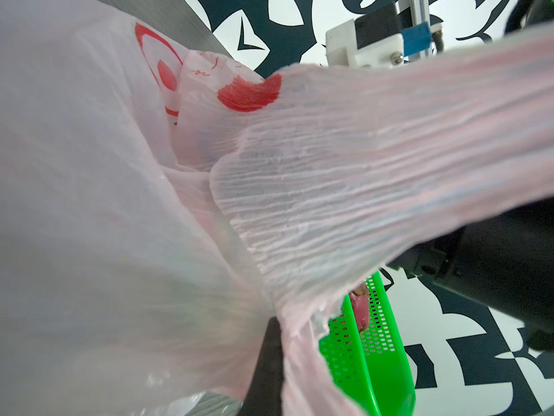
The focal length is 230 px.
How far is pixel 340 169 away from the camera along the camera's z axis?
0.226 feet

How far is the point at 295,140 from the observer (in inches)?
3.09

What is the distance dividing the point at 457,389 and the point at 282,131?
2.909ft

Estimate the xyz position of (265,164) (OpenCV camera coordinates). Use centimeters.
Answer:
(-0.4, -1.4, 8.2)

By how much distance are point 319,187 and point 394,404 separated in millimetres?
480

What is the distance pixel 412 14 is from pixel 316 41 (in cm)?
23.6

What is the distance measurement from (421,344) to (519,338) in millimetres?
226

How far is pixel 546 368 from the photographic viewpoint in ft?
1.83

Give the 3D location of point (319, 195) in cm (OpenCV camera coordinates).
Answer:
(1.3, -0.4, 7.1)

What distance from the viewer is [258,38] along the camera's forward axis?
0.56 metres

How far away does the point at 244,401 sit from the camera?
59 mm

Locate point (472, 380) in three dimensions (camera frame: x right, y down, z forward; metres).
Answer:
(0.523, 0.432, 0.629)

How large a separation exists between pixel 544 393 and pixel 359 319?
53.7 cm

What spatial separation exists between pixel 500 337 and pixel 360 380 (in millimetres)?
622

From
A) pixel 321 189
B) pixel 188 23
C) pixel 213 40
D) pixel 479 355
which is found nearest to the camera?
pixel 321 189

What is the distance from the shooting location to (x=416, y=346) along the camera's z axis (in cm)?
70.9

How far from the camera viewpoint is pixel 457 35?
2.026 feet

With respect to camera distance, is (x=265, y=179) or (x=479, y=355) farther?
(x=479, y=355)

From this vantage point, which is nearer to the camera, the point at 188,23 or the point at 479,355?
the point at 188,23

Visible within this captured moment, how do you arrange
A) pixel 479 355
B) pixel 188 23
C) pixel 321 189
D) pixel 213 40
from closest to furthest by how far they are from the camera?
1. pixel 321 189
2. pixel 188 23
3. pixel 213 40
4. pixel 479 355

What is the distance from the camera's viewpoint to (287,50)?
59.2 cm

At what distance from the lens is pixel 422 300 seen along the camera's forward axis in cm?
72.1

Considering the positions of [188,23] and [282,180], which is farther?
[188,23]
